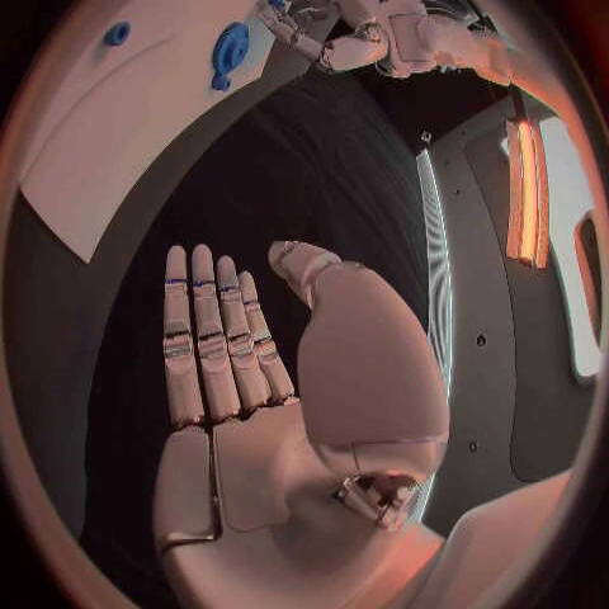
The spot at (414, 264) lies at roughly 136.2 centimeters from the camera.
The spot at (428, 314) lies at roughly 151.8 centimeters from the camera.
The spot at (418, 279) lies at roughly 139.4 centimeters from the camera.
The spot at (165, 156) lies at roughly 14.4 centimeters from the camera.
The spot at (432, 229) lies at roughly 171.6 centimeters from the camera.
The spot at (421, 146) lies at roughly 185.9 centimeters from the camera.
